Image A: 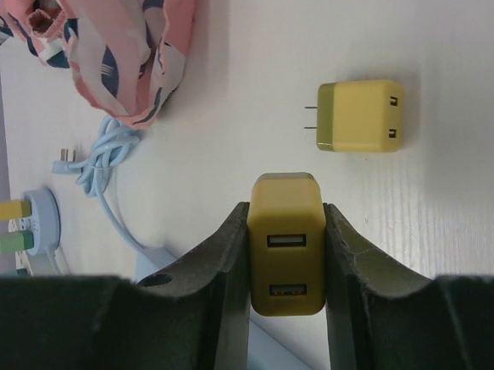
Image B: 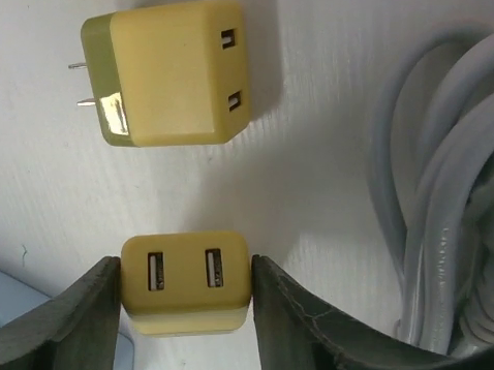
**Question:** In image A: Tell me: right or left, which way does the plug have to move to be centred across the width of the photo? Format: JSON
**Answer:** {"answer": "left"}

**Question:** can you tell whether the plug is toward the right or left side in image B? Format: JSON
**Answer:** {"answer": "left"}

